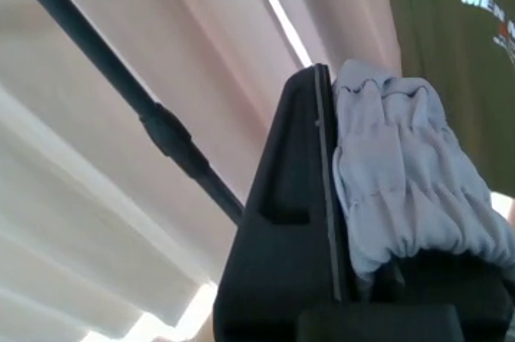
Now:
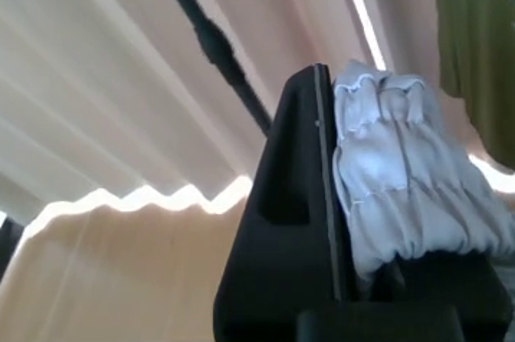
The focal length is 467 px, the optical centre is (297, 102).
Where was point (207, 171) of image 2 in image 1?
[165, 291]
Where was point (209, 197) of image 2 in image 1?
[172, 322]
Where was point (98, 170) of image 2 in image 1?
[31, 325]
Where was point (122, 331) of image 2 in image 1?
out of view
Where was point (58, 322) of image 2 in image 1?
out of view
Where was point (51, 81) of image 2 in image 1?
out of view
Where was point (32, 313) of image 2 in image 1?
out of view
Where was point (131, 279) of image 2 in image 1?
out of view
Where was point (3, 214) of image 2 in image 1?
out of view
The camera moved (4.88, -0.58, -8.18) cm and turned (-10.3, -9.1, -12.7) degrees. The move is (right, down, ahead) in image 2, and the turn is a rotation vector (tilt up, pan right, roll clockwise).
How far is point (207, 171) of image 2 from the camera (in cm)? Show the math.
Same point in image 1: (165, 291)
Lens distortion: small
Without the rotation = (165, 291) rotated by (10.3, 9.1, 12.7) degrees = (220, 172)
Parallax in x = 220 - 207 = 13 px
Pixels from centre = 220 - 297 = -77 px
Depth = (focal length * move right - pixels from centre * move ahead) / parallax = (467 * 4.88 - (-77) * (-8.18)) / 13 = (2278.96 - 629.86) / 13 = 1649.1 / 13 = 126.9 cm
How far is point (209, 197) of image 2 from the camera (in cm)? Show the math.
Same point in image 1: (172, 322)
Lens distortion: small
Without the rotation = (172, 322) rotated by (10.3, 9.1, 12.7) degrees = (221, 200)
Parallax in x = 221 - 209 = 12 px
Pixels from centre = 221 - 297 = -76 px
Depth = (focal length * move right - pixels from centre * move ahead) / parallax = (467 * 4.88 - (-76) * (-8.18)) / 12 = (2278.96 - 621.68) / 12 = 1657.28 / 12 = 138.1 cm
